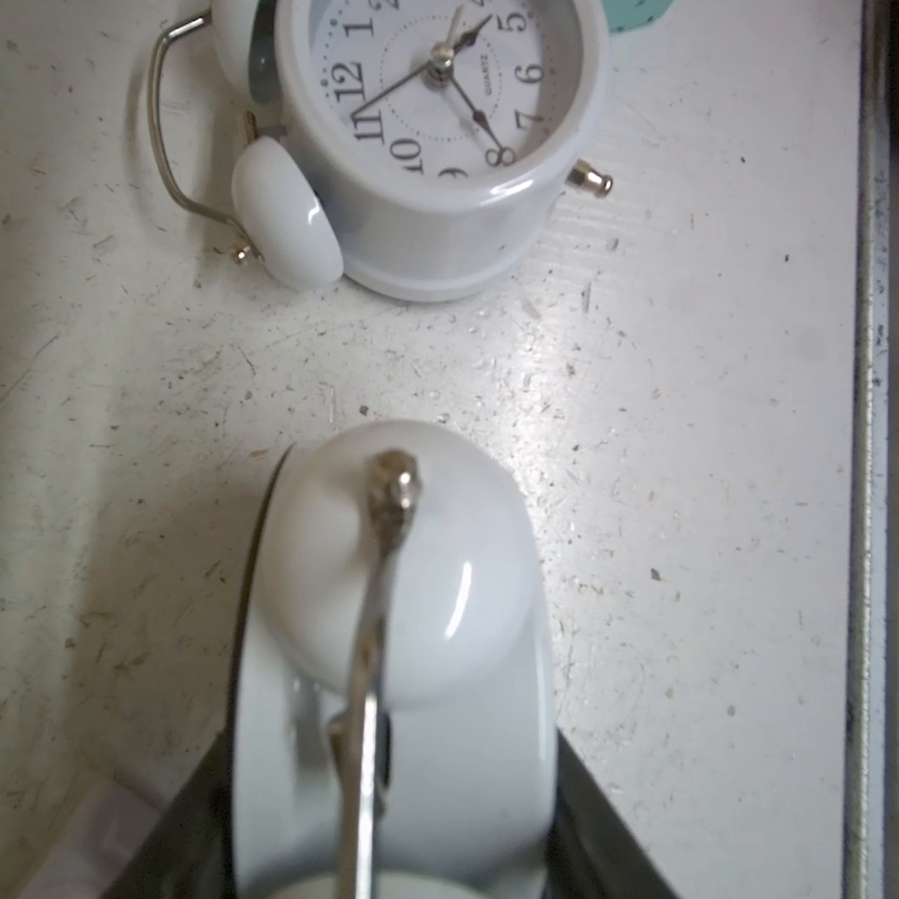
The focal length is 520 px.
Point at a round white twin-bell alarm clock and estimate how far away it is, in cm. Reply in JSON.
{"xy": [437, 95], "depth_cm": 12.7}
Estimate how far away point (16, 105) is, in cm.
14.6
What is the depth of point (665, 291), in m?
0.179
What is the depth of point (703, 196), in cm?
18.5
